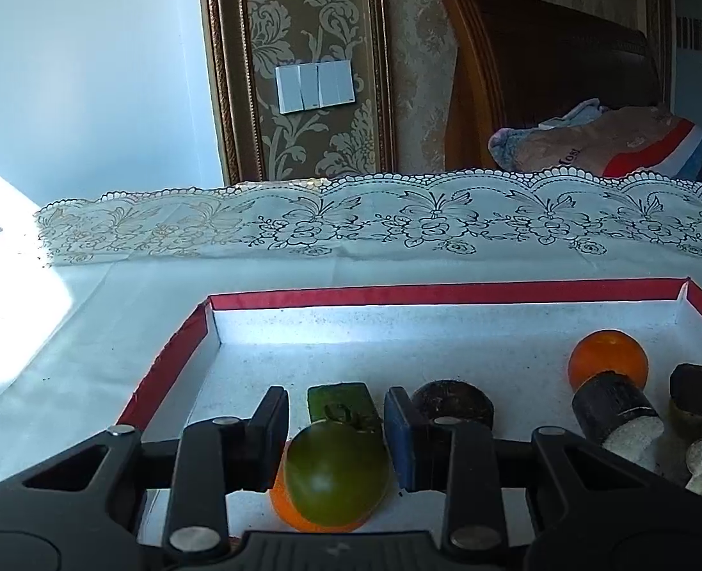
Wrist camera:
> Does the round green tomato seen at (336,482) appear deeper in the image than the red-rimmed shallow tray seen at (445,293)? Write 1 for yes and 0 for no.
0
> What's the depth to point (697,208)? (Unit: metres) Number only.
0.481
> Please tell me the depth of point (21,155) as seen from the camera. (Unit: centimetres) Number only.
65.7
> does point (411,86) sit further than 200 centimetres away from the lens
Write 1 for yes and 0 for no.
0
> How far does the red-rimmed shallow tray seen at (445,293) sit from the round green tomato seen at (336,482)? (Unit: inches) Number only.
6.0
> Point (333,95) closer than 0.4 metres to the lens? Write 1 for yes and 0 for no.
0
